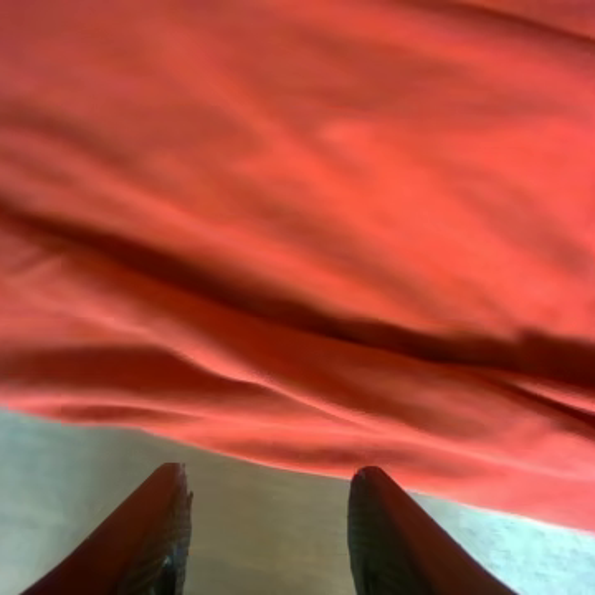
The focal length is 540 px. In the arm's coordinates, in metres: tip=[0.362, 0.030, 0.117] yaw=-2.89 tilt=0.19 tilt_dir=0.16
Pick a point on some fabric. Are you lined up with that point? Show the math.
Fabric: pixel (329, 237)
Spot straight below the gripper: (330, 259)
Gap right in the image ~ -0.001 m
Gap up in the image ~ 0.009 m
Image right, in the arm's axes = (cos(yaw), sin(yaw)) = (cos(-2.89), sin(-2.89)) = (-0.969, -0.249)
Image up, in the arm's axes = (-sin(yaw), cos(yaw)) = (0.249, -0.969)
Move = gap right * image right + gap up * image up = -0.001 * (-0.969, -0.249) + 0.009 * (0.249, -0.969) = (0.003, -0.008) m
New position = tip + move = (0.362, 0.030) + (0.003, -0.008) = (0.365, 0.022) m
Length of the move = sqrt(0.003**2 + (-0.008)**2) = 0.009 m
Lined up (within 0.02 m)? 0.009 < 0.02, so yes
